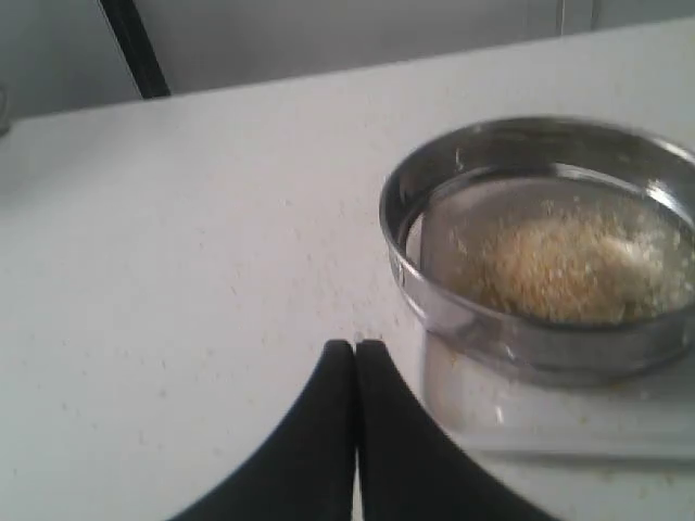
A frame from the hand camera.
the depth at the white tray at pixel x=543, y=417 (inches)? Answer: 10.8 in
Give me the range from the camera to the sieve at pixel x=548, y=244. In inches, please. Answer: 13.1 in
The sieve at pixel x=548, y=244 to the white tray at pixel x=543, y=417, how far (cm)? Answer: 10.8 cm
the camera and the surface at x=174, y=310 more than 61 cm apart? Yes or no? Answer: no
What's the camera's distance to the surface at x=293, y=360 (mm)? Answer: 330 mm
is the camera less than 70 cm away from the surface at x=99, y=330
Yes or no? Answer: yes
